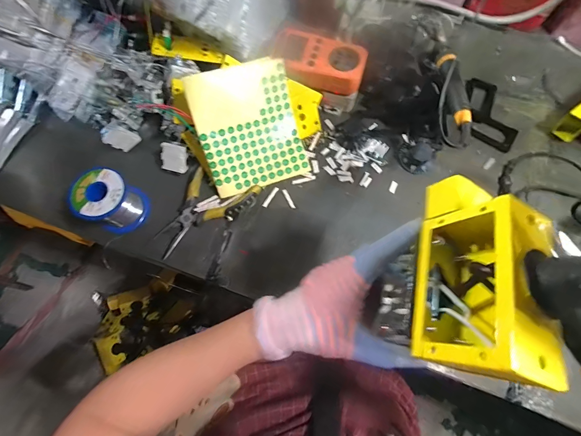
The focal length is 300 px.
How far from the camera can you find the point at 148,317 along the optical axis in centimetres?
99.3

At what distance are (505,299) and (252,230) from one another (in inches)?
11.54

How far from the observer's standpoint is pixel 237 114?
1.257ft

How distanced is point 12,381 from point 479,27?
1726 millimetres

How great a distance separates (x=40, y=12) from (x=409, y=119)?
1.790 ft

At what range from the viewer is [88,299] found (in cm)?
114.3

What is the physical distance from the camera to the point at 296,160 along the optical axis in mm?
415

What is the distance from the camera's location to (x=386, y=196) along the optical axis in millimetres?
408

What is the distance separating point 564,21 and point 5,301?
1.807 metres

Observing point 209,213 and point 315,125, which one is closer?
point 209,213

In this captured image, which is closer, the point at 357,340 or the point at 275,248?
the point at 357,340

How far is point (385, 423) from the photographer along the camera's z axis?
0.364 meters

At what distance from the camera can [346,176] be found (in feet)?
1.361

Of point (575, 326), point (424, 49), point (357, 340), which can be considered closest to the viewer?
point (357, 340)

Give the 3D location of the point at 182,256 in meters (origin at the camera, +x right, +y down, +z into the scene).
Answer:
(-0.142, 0.050, 0.391)

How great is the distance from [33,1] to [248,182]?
0.380 meters

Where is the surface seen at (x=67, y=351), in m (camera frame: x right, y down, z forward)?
(-0.850, 0.509, 1.132)

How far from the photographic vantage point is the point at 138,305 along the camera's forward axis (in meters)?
1.018

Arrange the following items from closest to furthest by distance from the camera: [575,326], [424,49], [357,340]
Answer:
[357,340]
[575,326]
[424,49]

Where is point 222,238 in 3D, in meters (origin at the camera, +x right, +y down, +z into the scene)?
(-0.091, 0.028, 0.395)

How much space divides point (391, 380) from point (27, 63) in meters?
0.719

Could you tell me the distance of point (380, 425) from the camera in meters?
0.361

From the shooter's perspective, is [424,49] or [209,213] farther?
[424,49]
